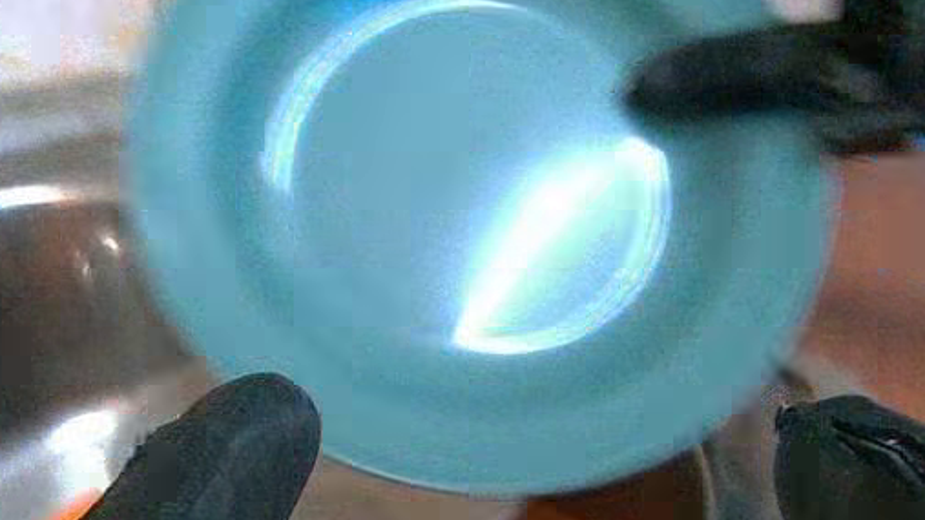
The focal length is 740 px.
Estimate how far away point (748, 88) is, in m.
0.226
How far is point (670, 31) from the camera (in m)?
0.246
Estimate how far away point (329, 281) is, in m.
0.244
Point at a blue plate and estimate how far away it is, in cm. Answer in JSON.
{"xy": [471, 192], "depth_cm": 24.9}
